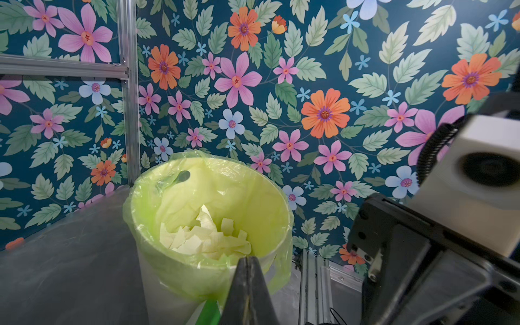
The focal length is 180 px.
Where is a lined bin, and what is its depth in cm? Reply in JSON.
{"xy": [264, 197], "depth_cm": 39.3}
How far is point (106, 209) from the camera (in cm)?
60.3
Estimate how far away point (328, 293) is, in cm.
54.0
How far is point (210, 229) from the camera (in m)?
0.423
